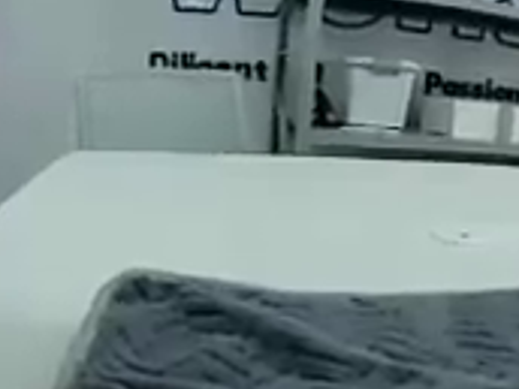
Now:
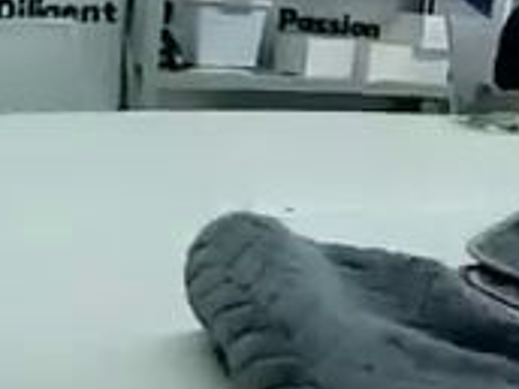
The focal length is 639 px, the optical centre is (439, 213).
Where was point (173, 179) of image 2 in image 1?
[353, 208]
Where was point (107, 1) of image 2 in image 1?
[258, 59]
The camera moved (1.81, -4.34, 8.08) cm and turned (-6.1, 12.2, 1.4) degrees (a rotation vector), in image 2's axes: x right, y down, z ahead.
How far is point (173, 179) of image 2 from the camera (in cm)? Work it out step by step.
In image 1: (353, 208)
Lens distortion: too large to triangulate
Estimated depth ≈ 61.3 cm
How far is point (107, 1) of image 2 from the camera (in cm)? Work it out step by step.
In image 1: (258, 59)
Lens distortion: too large to triangulate
Estimated depth ≈ 229.5 cm
